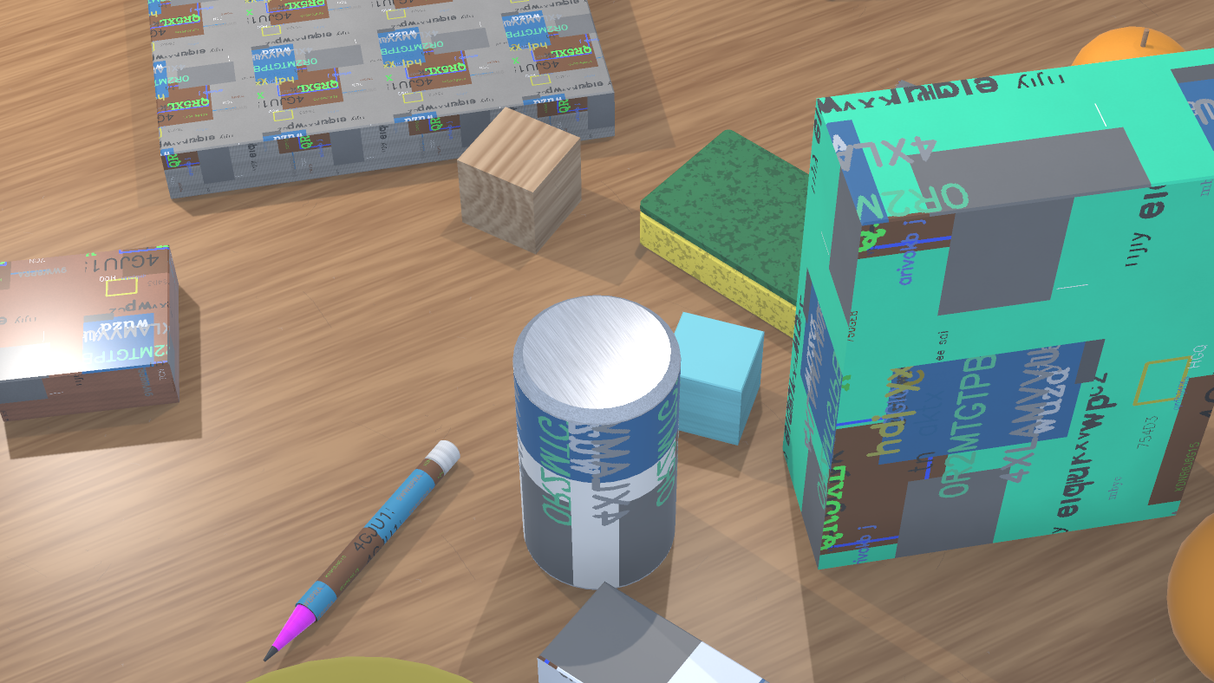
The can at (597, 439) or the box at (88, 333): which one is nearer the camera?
The can is closer to the camera.
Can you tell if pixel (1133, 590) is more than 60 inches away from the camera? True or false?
False.
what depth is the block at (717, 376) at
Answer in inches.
Estimated at 35.8 inches.
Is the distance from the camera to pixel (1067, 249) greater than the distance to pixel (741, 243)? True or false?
False.
